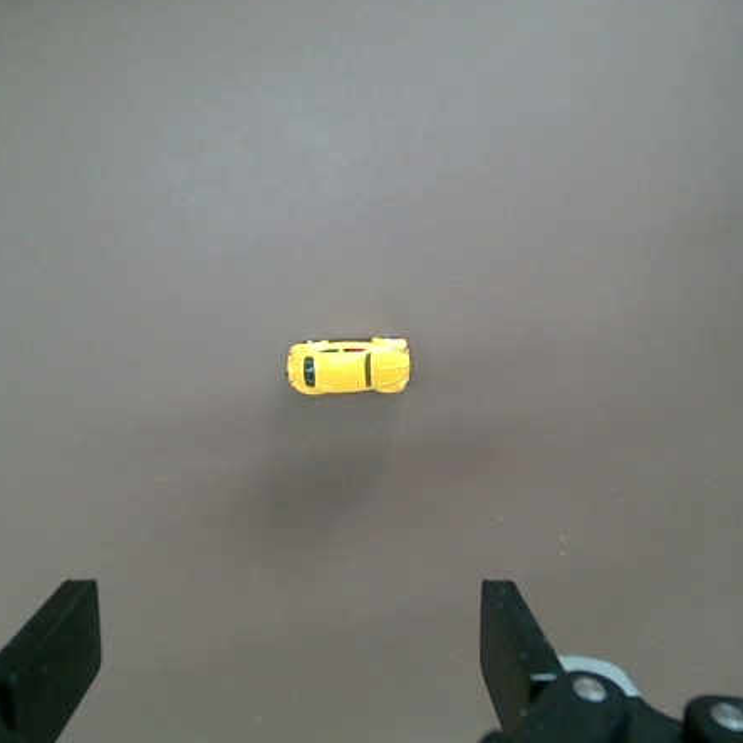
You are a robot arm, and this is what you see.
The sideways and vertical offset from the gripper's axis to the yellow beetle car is 0 millimeters to the right and 13 millimeters up.
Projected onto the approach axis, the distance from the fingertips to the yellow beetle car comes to 384 millimeters.
